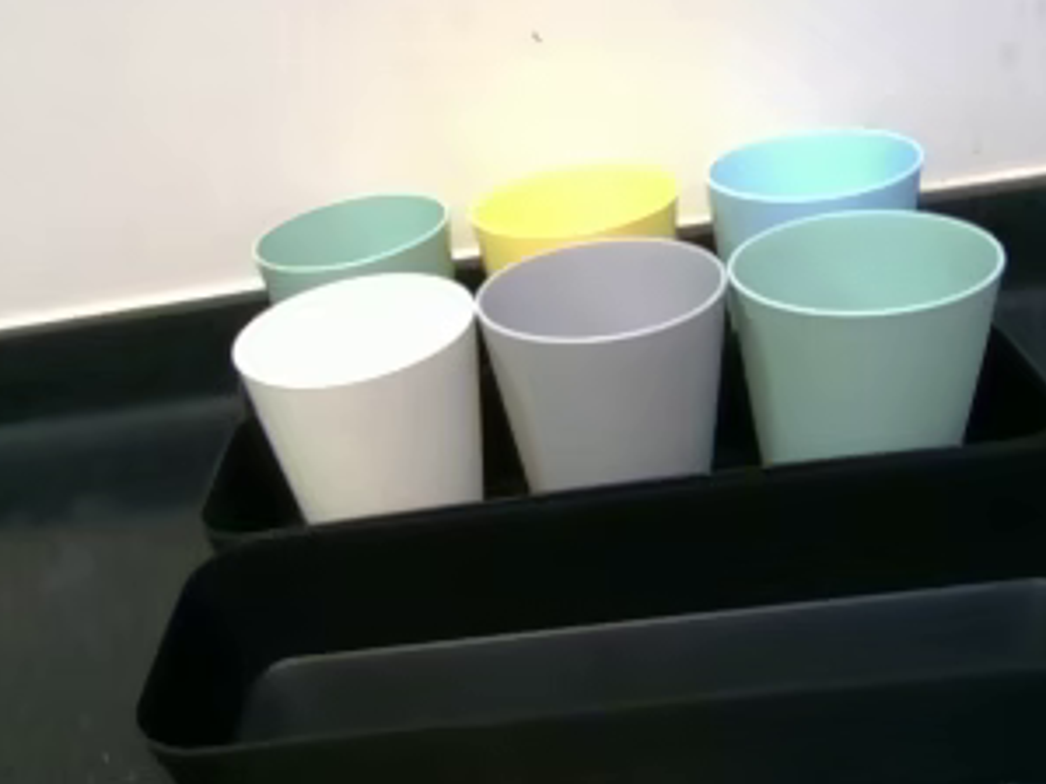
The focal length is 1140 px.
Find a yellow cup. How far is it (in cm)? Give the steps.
Position in the image: (568, 190)
Edge pixels: (478, 230), (677, 190)
Size in pixels = √((677 - 478)² + (230 - 190)²) = 203 px
True size ≈ 7.5 cm
Distance from the camera = focal length · true size / size in pixels = 1140 · 7.5 / 203 = 42.1 cm
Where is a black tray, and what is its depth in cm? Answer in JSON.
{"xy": [918, 621], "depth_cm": 32.4}
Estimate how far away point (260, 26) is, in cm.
44.1
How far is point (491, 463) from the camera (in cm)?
37.2
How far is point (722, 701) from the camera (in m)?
0.257
